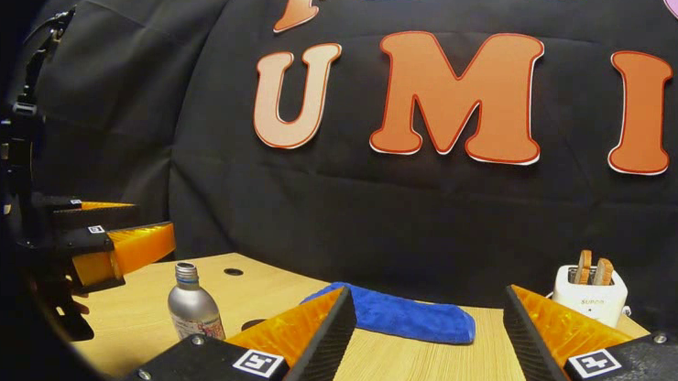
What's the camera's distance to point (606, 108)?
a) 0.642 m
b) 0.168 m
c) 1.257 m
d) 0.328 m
d) 0.328 m
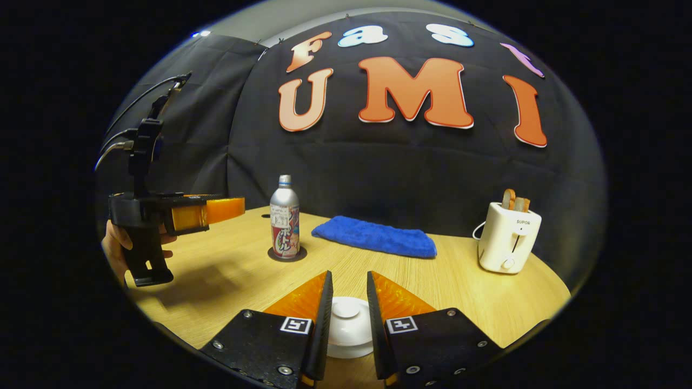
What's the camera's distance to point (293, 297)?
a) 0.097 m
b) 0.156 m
a) 0.097 m
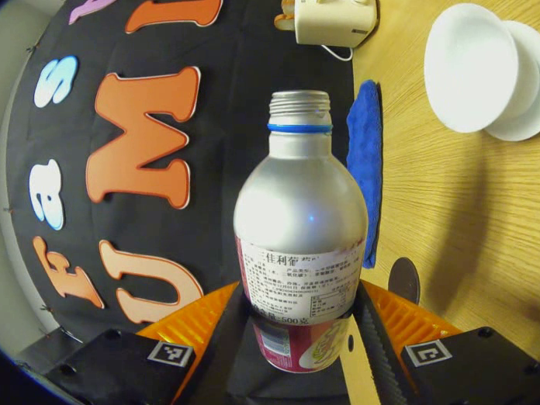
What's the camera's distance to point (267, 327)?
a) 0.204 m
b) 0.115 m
b) 0.115 m
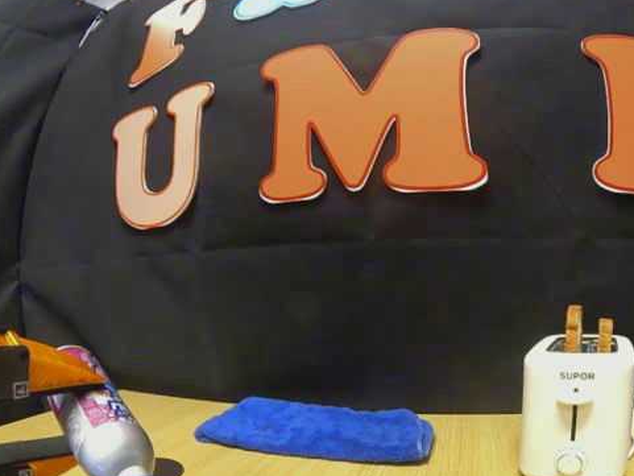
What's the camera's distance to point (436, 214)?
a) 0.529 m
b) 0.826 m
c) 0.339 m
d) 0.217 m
a) 0.529 m
